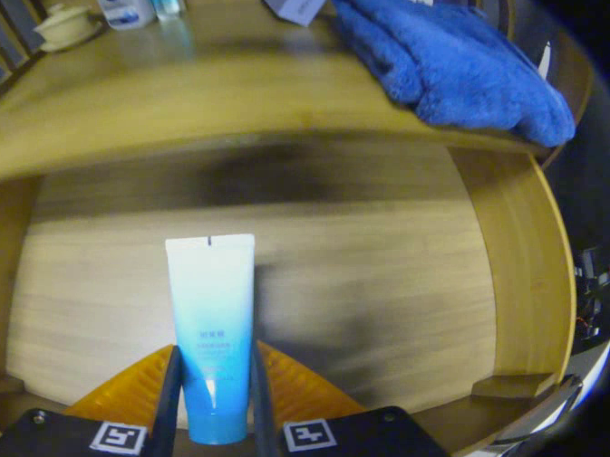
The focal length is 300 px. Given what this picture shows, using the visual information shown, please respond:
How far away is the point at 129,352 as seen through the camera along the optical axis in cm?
19.8

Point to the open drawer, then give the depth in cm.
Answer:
[356,299], 25.1 cm

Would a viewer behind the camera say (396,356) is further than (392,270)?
No

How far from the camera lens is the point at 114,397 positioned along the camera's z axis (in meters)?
0.072

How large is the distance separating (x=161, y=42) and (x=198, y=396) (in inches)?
13.13

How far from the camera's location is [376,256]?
272 millimetres

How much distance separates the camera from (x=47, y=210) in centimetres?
24.6

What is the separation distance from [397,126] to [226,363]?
180 millimetres

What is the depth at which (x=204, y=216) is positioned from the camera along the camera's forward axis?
0.268 m

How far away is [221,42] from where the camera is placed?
8.42 inches

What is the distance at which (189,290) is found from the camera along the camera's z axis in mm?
118

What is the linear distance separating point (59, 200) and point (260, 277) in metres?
0.255

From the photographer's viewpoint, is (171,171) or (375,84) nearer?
(375,84)

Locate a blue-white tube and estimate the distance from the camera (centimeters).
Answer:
(211, 318), 11.9 centimeters

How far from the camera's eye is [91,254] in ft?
0.765

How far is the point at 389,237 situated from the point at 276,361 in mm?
195

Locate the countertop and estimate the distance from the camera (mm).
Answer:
(175, 97), 167 mm

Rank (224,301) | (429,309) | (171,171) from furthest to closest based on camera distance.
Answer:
(171,171)
(429,309)
(224,301)

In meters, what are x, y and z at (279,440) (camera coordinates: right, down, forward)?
(-0.001, 0.066, 0.062)

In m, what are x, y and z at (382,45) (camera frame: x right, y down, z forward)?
(0.061, -0.131, 0.151)
